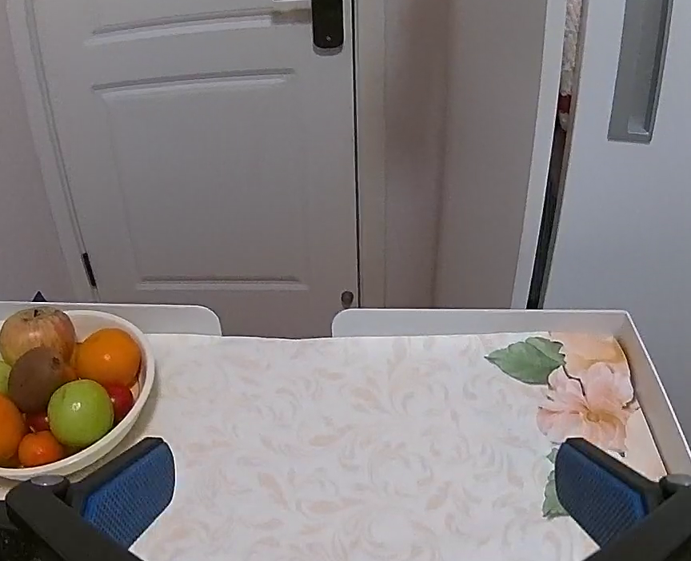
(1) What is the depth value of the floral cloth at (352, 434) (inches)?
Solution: 17.8 in.
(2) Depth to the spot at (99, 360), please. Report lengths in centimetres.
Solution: About 46.4 cm.
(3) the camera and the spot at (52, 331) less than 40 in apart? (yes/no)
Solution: yes
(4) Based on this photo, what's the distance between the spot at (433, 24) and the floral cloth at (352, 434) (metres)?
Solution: Around 0.997 m.
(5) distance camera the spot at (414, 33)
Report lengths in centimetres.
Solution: Roughly 119.0 cm.
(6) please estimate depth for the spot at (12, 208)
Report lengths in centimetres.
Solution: Maybe 128.2 cm.
